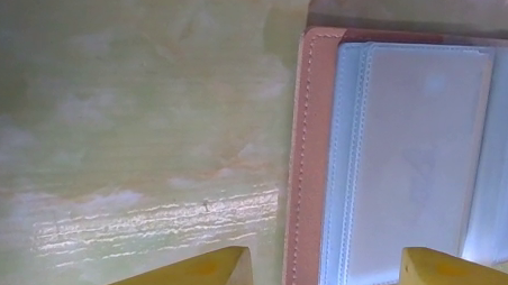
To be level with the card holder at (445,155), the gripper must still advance 73 mm.
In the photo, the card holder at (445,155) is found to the right of the gripper.
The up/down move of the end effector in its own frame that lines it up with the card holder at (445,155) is 29 mm down.
